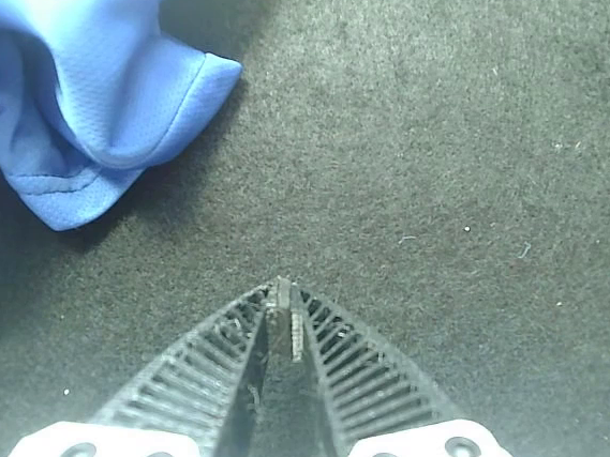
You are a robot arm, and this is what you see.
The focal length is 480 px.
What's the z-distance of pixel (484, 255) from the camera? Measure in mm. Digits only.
131
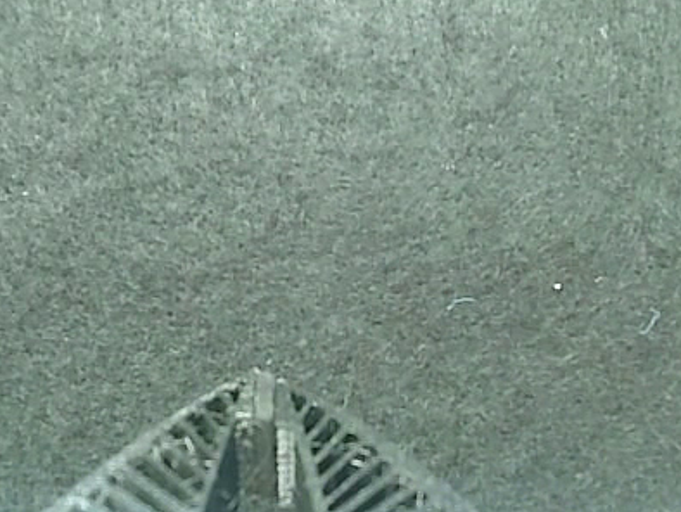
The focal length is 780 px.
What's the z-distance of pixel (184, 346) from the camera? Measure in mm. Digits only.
139
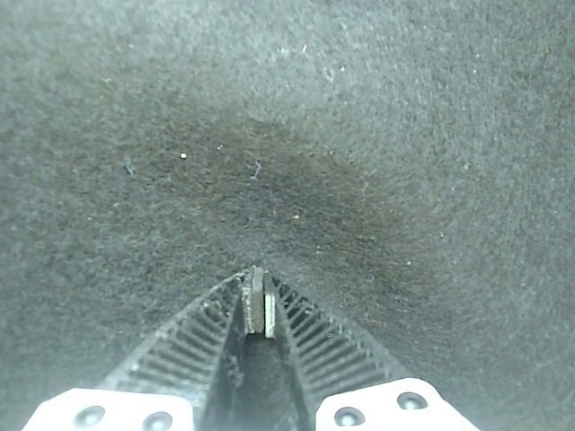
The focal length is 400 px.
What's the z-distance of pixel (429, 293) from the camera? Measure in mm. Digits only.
137
